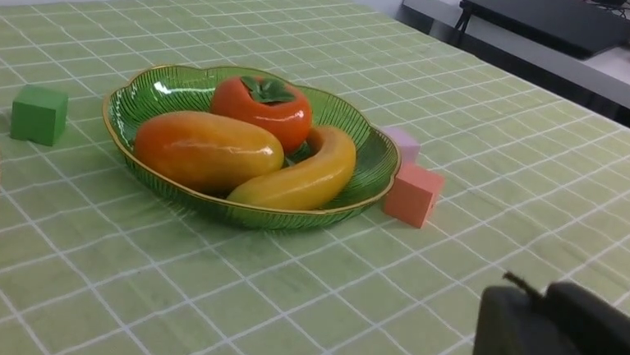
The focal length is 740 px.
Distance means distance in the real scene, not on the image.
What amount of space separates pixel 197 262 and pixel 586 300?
0.428 meters

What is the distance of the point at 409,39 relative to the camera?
111.3cm

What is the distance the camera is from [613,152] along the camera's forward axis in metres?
0.904

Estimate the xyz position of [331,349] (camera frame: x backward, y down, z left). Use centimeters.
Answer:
(-48.5, 11.1, -1.0)

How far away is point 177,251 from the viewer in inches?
20.56

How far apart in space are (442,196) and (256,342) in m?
0.290

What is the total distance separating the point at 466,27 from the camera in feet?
4.294

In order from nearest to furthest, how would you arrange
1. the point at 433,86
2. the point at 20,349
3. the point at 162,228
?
the point at 20,349, the point at 162,228, the point at 433,86

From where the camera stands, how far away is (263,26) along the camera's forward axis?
99.9 cm

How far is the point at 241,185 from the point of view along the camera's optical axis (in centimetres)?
55.8

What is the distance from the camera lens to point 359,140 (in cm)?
66.7

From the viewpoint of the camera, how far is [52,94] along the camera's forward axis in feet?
1.969

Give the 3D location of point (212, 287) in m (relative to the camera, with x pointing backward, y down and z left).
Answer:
(-0.504, 0.075, 0.070)

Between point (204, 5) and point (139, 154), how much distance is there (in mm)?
503

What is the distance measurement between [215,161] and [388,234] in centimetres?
16.0

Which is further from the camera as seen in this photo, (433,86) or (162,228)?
(433,86)

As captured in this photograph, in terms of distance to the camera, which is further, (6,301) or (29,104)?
(29,104)

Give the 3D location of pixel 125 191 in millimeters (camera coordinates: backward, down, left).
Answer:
(-572, 11, 149)

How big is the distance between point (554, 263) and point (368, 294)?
18.8 cm

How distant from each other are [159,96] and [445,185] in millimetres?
283

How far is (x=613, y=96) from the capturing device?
115.1 centimetres

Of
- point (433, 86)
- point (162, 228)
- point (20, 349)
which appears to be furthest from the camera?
point (433, 86)
